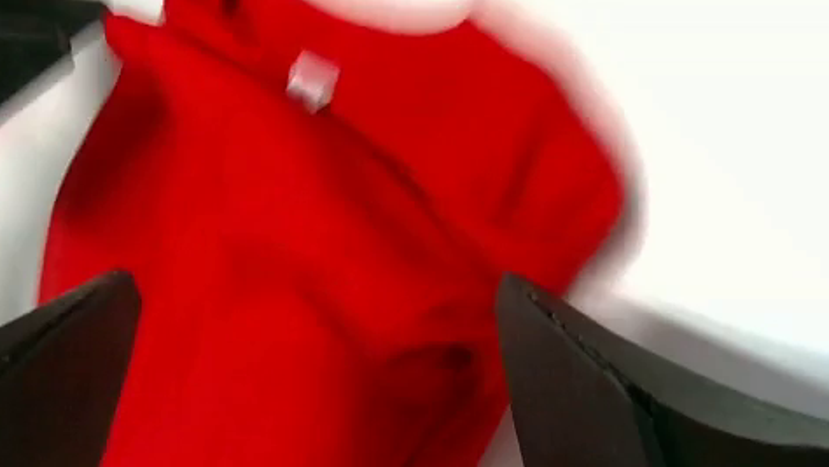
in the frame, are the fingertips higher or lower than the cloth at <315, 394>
higher
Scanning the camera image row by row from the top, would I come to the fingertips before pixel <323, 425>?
yes
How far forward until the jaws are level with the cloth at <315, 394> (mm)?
10
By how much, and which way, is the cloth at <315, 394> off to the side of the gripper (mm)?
3 to the left
